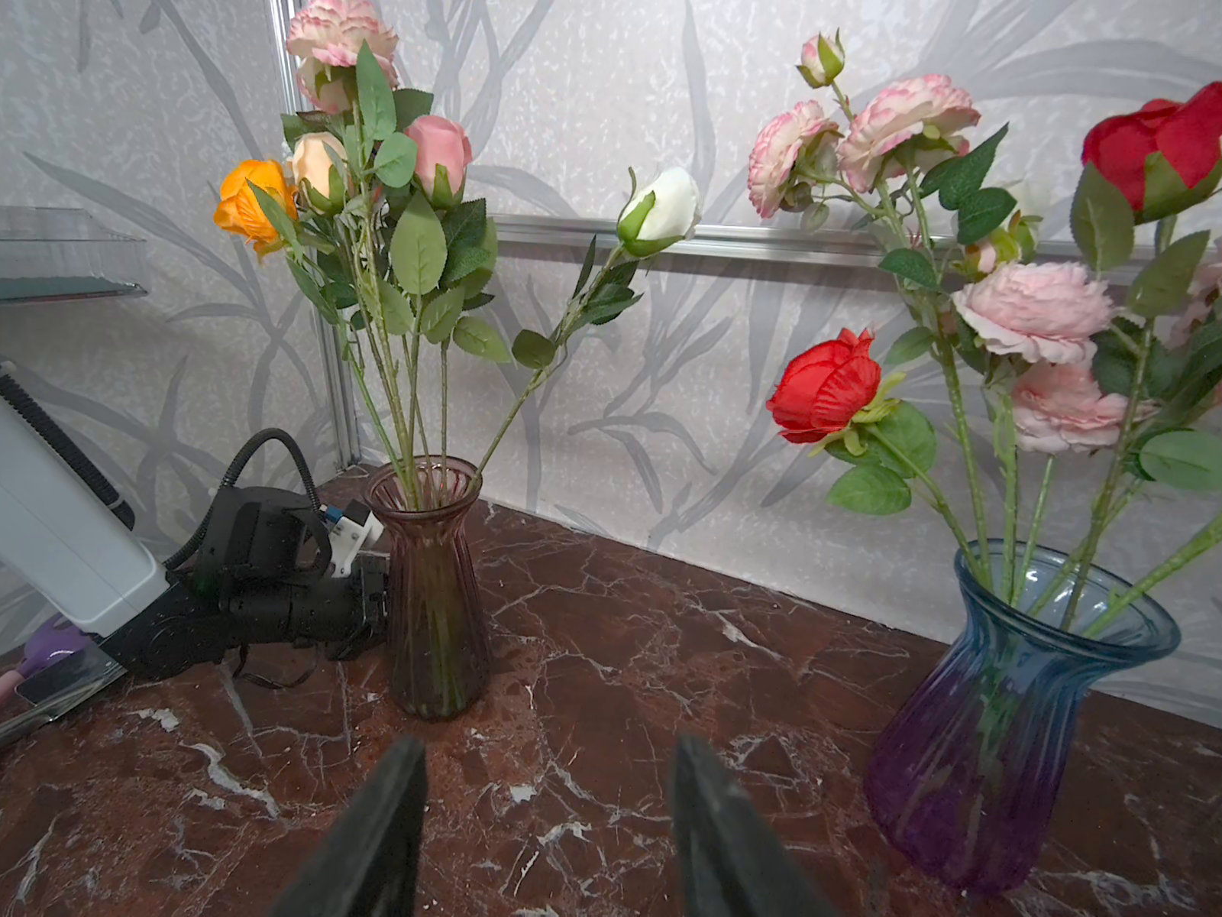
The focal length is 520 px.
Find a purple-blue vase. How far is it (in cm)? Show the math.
Pixel: (966, 769)
Edge pixels: (903, 852), (1068, 599)
Span in pixels = √((1068 − 903)² + (852 − 599)²) = 302 px
Real span ≈ 20.8 cm
Depth = focal length × real span ÷ span in pixels = 520 × 20.8 ÷ 302 = 35.8 cm
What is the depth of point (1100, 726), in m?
0.490
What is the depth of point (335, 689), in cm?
51.1
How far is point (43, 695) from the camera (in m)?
0.474
